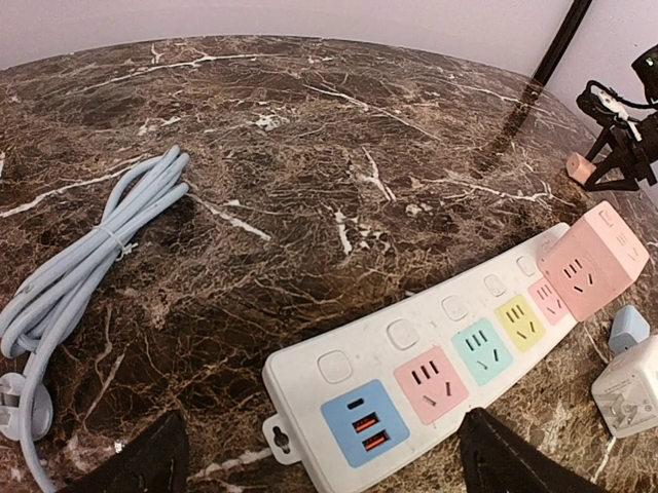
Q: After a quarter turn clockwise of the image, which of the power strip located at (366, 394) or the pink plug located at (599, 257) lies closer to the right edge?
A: the pink plug
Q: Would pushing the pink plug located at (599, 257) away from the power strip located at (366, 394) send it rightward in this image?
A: yes
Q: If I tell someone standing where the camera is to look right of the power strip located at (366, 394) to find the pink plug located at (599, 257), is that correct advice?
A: yes
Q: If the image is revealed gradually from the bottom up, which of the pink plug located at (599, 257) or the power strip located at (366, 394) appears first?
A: the power strip
